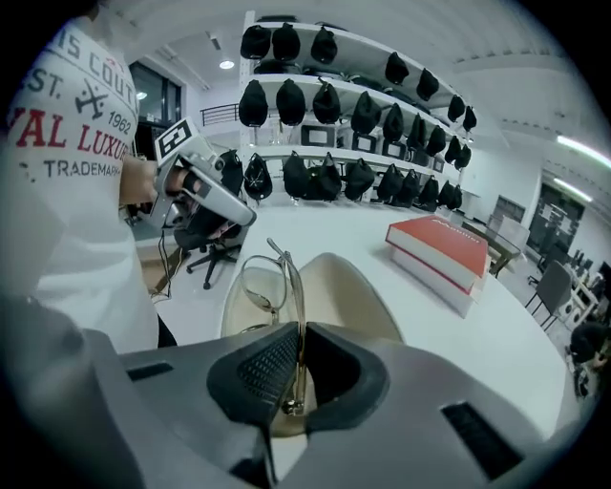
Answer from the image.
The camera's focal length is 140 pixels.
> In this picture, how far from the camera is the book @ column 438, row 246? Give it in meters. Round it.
0.17 meters
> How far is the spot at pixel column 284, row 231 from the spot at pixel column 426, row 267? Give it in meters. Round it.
0.30 meters
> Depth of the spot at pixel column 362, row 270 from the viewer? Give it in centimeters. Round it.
23 centimeters
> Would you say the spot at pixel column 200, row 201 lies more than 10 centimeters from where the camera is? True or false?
true
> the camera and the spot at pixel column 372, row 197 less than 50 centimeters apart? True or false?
false
